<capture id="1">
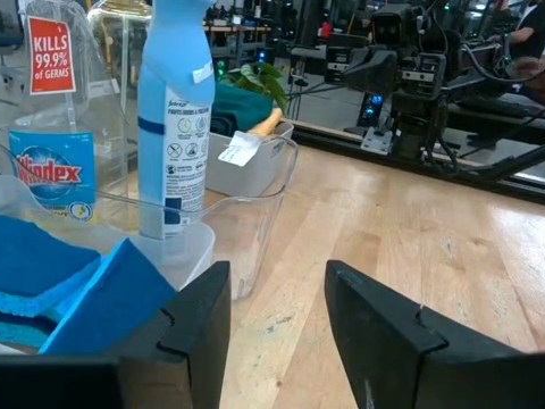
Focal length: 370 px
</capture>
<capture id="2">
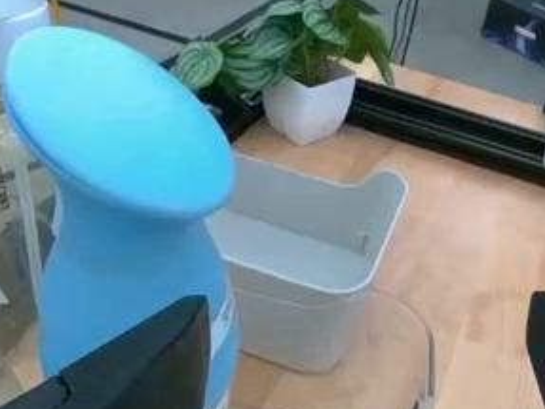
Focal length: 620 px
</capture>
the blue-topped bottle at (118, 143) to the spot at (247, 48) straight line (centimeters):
43.0
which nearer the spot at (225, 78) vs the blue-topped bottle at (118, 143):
blue-topped bottle at (118, 143)
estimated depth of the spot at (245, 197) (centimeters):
49.2
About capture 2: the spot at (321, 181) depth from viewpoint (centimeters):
46.3
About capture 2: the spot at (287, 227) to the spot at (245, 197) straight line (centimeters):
4.1
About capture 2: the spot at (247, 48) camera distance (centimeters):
54.4
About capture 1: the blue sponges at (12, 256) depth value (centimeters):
21.6
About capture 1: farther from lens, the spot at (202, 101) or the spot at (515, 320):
spot at (515, 320)
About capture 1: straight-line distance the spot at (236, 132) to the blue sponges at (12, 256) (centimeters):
28.4
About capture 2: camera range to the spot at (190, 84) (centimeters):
55.5
